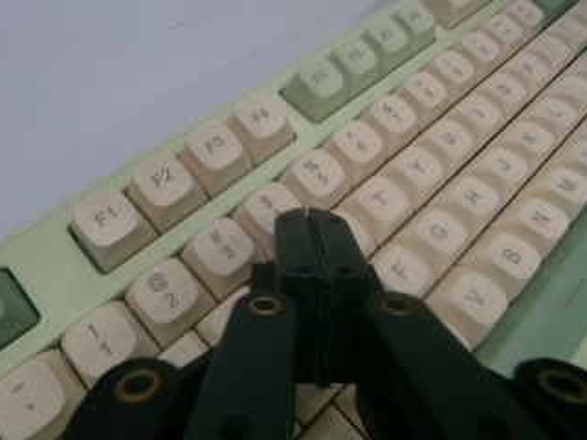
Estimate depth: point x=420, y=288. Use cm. Estimated at 11.3 centimeters.
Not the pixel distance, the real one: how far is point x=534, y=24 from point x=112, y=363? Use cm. Roughly 20.7 centimeters.
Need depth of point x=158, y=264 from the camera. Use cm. That's 10.2 centimeters.
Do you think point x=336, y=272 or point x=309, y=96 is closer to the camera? The nearer one is point x=336, y=272.
